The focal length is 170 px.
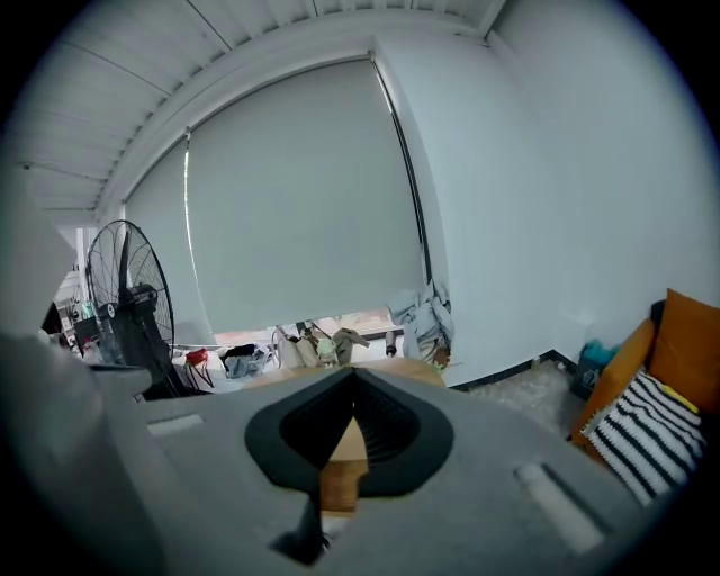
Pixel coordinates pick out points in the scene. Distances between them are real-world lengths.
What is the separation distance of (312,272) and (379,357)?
667 millimetres

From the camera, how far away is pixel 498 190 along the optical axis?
26.62 inches

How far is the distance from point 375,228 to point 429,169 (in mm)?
446

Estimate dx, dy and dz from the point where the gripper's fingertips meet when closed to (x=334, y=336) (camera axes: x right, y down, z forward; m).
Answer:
(-0.120, 0.238, 0.824)

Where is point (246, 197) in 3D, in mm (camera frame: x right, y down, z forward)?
(-751, -600, 966)

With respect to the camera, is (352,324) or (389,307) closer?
(389,307)

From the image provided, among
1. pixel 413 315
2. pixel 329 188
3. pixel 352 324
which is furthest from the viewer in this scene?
pixel 352 324

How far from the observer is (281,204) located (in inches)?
38.33

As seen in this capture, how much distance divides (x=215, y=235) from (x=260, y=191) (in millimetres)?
489

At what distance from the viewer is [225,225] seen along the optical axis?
100.9 cm

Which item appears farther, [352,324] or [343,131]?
[352,324]

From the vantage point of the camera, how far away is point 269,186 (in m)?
0.948

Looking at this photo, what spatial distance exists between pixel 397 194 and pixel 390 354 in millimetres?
958

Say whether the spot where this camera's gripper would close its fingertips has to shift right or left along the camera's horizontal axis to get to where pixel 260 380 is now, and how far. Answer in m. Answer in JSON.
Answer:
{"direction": "left", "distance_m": 0.552}

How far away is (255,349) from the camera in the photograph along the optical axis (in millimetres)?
1030

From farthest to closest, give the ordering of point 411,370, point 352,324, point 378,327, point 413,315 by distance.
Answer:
point 352,324
point 378,327
point 413,315
point 411,370

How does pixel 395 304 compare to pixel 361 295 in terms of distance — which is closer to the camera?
pixel 395 304

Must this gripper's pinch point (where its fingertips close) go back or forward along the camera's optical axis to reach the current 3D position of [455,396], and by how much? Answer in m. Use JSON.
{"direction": "back", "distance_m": 0.041}

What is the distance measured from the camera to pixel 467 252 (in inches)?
29.70

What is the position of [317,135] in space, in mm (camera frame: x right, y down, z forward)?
(-253, -965, 871)

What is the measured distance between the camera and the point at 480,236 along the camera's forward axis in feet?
2.407

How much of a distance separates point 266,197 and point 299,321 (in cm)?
86.4

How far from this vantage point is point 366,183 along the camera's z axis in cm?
94.2

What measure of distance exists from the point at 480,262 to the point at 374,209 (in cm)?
67.0

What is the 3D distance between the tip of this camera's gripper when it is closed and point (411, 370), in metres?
0.736

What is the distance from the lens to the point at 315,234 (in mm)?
1013

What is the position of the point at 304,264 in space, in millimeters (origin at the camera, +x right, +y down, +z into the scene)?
(-337, -130, 1051)
